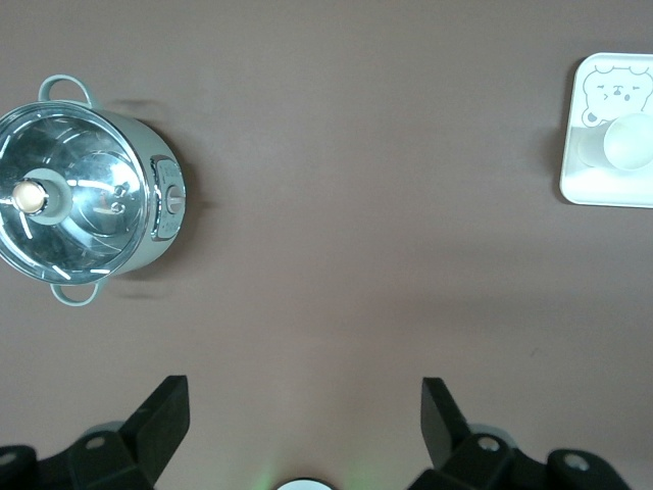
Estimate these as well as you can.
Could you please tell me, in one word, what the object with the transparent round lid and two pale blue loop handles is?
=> Pot
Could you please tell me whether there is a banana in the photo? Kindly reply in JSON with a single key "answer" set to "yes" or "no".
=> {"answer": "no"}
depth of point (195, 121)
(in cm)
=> about 62.6 cm
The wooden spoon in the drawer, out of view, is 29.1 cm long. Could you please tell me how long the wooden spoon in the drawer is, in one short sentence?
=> The wooden spoon is 29.1 cm long.
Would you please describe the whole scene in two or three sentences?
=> An electric cooking pot with a clear lid and pale blue handles sits at the left on a plain greyish-brown surface. At the upper right is a white tray with a bear drawing and a white cup on it. Two black gripper fingers reach in from the bottom edge.
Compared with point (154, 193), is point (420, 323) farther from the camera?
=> yes
